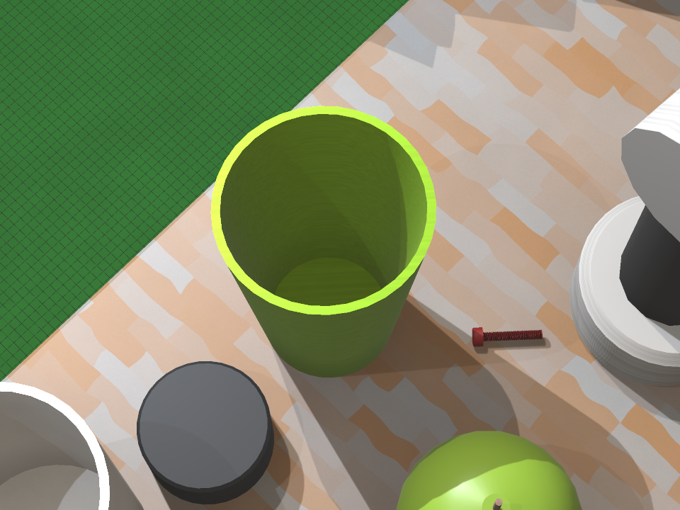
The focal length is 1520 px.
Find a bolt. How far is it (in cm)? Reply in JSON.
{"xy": [502, 336], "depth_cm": 59.8}
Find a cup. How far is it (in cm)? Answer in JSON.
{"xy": [324, 232], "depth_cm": 59.2}
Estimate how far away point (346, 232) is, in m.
0.589
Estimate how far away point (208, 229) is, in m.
0.621
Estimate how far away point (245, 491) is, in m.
0.579
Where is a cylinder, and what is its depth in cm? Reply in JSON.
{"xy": [205, 432], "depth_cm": 56.5}
